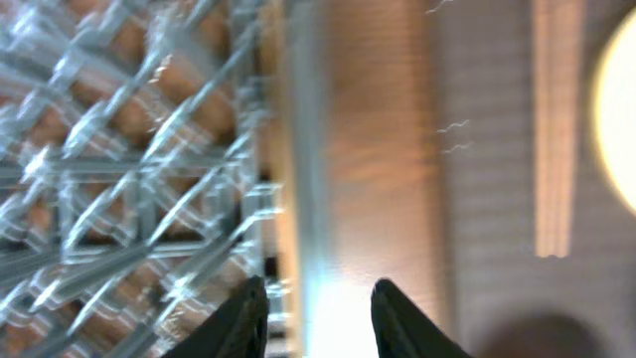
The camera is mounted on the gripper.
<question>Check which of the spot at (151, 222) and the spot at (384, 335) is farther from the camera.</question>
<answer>spot at (151, 222)</answer>
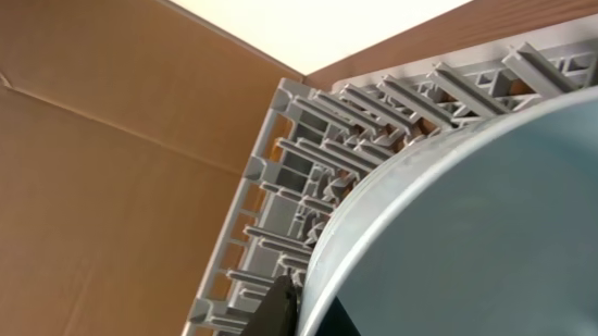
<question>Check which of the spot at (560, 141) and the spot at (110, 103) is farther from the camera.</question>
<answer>spot at (110, 103)</answer>
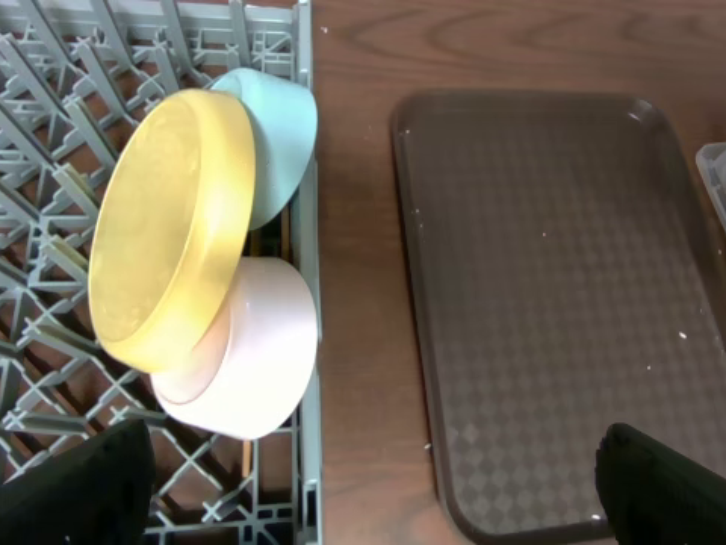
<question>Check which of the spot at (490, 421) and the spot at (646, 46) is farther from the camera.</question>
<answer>spot at (646, 46)</answer>
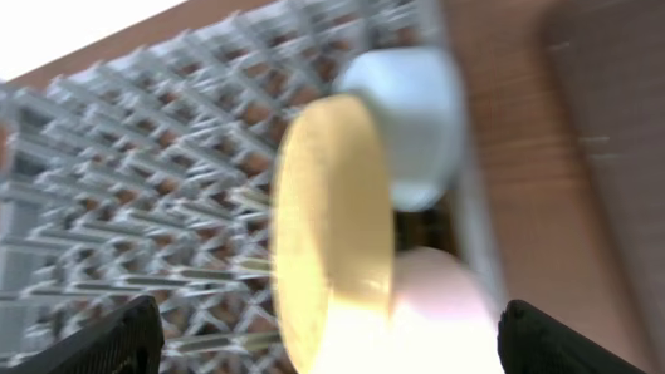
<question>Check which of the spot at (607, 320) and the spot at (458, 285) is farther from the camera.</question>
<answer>spot at (607, 320)</answer>
